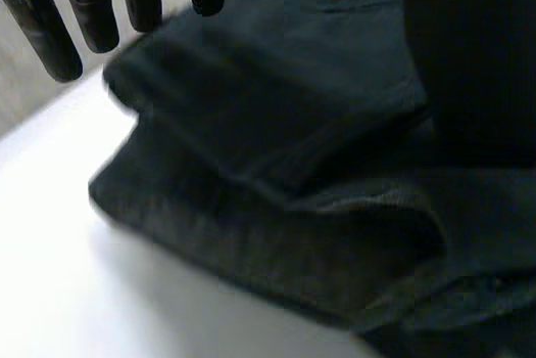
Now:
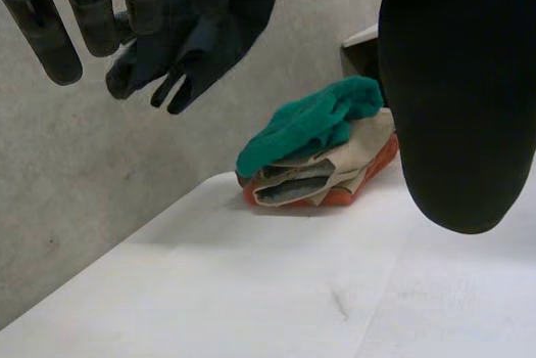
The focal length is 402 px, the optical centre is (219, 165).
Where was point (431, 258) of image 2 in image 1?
out of view
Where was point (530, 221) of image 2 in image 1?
out of view
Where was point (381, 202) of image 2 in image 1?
out of view
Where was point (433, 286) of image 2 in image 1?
out of view
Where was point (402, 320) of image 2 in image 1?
out of view
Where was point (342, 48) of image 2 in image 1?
out of view
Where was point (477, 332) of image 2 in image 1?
out of view
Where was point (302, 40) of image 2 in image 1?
out of view
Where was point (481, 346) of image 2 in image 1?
out of view
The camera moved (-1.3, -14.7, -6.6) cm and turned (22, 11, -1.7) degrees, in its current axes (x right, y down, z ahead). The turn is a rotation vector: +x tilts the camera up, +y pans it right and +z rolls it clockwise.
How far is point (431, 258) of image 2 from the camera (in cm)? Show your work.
In image 1: out of view, so can't triangulate
Depth ~ 40.8 cm
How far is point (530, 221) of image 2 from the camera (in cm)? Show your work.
In image 1: out of view, so can't triangulate
Depth ~ 40.5 cm
